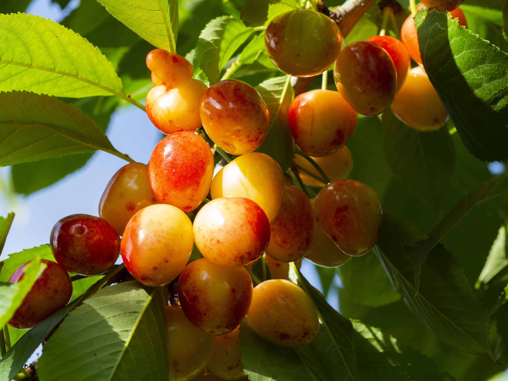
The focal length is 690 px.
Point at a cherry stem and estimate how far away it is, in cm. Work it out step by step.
Pixel: (313, 164)
Endpoints: (297, 148), (329, 182)
Size in the image = sqrt((329 - 297)^2 + (182 - 148)^2) = 47 px
True size: about 1.7 cm
Depth = focal length * true size / size in the image = 690 * 1.7 / 47 = 25.0 cm
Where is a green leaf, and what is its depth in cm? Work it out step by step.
Pixel: (435, 289)
Endpoints: (383, 216), (493, 358)
Size in the image = sqrt((493 - 383)^2 + (358 - 216)^2) = 180 px
True size: about 5.9 cm
Depth = focal length * true size / size in the image = 690 * 5.9 / 180 = 22.6 cm
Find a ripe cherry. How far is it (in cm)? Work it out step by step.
Pixel: (157, 244)
Endpoints: (144, 284), (170, 205)
Size in the image = sqrt((170 - 144)^2 + (284 - 205)^2) = 83 px
True size: about 2.2 cm
Depth = focal length * true size / size in the image = 690 * 2.2 / 83 = 18.3 cm
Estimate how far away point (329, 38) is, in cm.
21.9
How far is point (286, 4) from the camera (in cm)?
23.5
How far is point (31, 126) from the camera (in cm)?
21.4
